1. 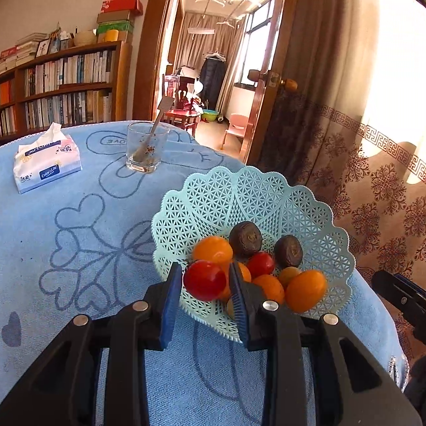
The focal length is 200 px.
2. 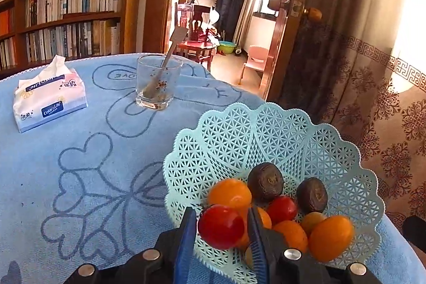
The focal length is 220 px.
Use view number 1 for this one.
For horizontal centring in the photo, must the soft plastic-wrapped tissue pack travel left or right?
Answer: Right
